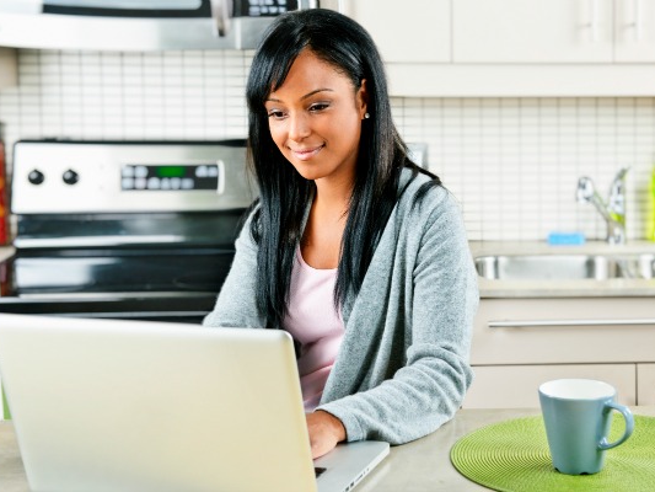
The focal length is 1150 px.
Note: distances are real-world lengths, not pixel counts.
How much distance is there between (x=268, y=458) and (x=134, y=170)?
2041mm

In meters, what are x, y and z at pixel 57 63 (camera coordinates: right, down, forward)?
(-0.76, -0.52, 3.23)

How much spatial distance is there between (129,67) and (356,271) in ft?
5.49

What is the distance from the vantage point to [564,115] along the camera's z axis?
3.27 metres

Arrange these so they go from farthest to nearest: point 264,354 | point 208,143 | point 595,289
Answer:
point 208,143 → point 595,289 → point 264,354

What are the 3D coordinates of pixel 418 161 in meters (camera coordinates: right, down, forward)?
(0.24, -0.22, 3.04)

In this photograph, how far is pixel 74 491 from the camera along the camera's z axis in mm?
1280

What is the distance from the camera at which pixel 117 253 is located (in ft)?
10.1

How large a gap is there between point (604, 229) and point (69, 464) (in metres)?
2.34

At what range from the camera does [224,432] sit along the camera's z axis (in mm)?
1179

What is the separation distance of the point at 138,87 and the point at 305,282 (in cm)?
155

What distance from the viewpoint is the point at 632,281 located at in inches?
109

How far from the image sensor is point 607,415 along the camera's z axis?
4.26 ft

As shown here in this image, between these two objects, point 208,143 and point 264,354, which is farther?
point 208,143

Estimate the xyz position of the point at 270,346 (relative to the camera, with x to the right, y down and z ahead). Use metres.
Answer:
(-0.06, 0.10, 1.13)

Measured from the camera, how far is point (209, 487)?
121 centimetres

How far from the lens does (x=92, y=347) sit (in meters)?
1.19

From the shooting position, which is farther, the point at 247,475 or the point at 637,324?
the point at 637,324

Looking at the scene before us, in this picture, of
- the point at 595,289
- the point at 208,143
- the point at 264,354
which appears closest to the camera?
the point at 264,354

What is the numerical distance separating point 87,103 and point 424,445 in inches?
81.4

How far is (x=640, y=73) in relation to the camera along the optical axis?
2.91 metres

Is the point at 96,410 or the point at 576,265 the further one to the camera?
the point at 576,265

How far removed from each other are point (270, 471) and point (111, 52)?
2276mm
